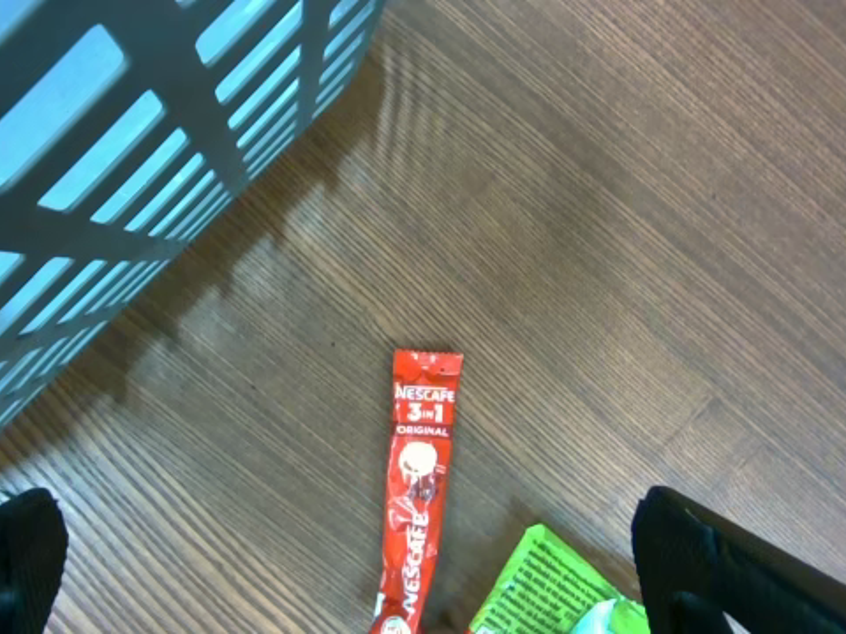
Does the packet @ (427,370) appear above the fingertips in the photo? yes
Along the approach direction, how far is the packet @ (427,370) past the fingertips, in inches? 6.9
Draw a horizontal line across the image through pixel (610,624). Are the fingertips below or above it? above
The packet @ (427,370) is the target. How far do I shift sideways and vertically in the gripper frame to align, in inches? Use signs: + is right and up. +1.5, -3.0
